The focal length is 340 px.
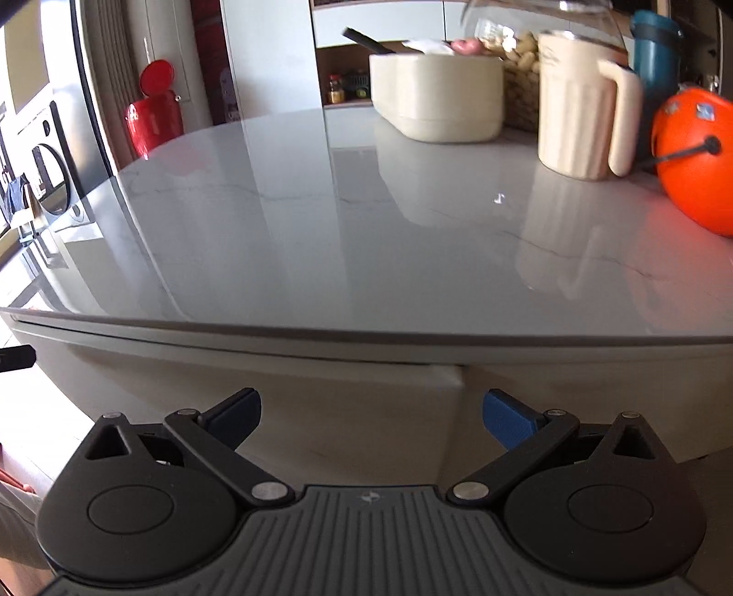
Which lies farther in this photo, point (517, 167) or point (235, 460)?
point (517, 167)

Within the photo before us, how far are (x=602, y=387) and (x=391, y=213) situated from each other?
165 millimetres

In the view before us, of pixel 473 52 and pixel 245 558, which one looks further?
pixel 473 52

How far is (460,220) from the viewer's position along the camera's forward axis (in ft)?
0.676

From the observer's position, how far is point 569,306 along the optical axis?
14.7cm

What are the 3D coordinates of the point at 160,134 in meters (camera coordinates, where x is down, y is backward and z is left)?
(-0.767, -1.112, 0.896)

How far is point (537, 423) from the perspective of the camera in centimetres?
8.6

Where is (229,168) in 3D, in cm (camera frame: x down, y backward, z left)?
(-14.2, -29.4, 13.8)

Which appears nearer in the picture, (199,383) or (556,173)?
(199,383)

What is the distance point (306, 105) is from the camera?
1356mm

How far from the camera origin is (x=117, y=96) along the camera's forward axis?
1.026m

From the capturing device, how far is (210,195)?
0.889ft

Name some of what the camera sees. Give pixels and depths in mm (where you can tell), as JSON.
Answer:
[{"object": "teal lid", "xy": [658, 30]}, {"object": "cream box", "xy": [435, 101], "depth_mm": 299}]

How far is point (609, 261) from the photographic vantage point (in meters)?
0.171

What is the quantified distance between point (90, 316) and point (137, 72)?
1756 mm

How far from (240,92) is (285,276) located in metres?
1.683

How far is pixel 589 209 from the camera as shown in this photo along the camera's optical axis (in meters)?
0.216

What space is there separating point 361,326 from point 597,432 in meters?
0.102
